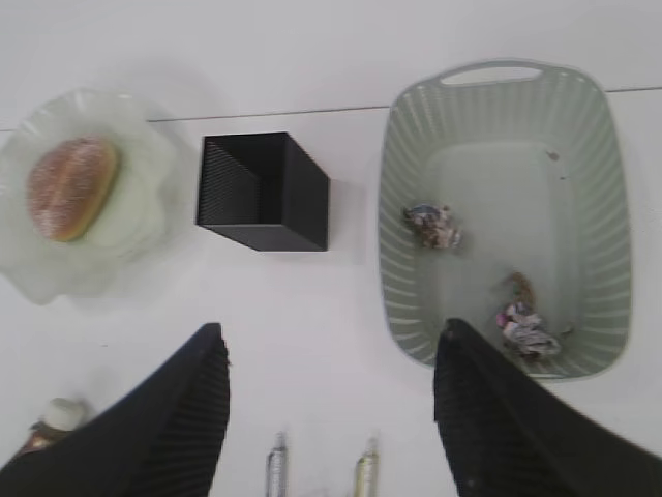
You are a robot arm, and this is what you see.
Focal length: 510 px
* **the surface at (107, 457) to the surface at (485, 272) dist:** 37.9 centimetres.
* **range to the surface at (485, 272):** 41.5 centimetres.
* **depth reading for the surface at (270, 90):** 51.4 centimetres.
* **the surface at (183, 461) range from camera:** 8.8 centimetres.
* **real distance the surface at (609, 39) to the surface at (270, 90):** 30.8 centimetres.
* **closer: the surface at (172, 315) or the surface at (609, 39):** The surface at (609, 39).
* **3D distance between the surface at (183, 461) and the surface at (565, 434):** 6.2 centimetres.
* **the surface at (107, 457) camera range:** 6.8 centimetres.
